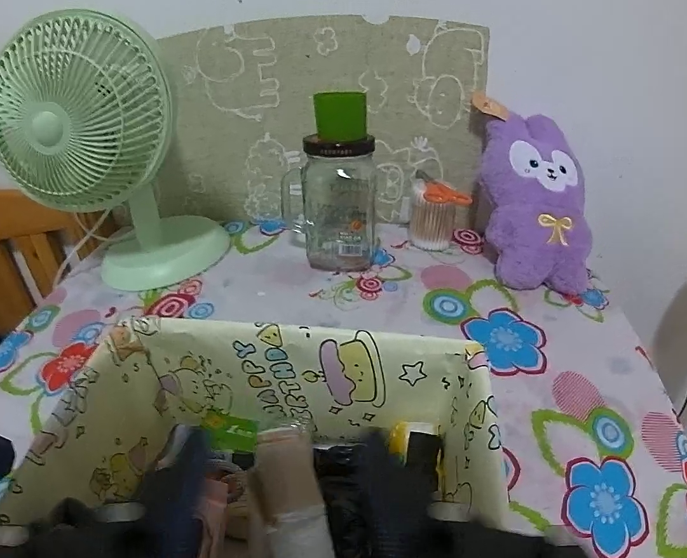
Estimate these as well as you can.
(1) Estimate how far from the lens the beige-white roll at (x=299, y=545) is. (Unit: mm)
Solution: Depth: 119 mm.
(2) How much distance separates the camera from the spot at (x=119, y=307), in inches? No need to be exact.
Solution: Maybe 15 in.
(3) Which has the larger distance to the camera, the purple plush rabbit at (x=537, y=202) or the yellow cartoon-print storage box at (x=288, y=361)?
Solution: The purple plush rabbit is farther.
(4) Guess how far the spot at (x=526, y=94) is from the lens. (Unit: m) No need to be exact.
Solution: It's 0.43 m away.
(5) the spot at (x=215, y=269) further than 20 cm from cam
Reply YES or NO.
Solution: YES
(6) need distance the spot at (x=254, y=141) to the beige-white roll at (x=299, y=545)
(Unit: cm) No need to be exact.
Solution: Roughly 48 cm in a straight line.
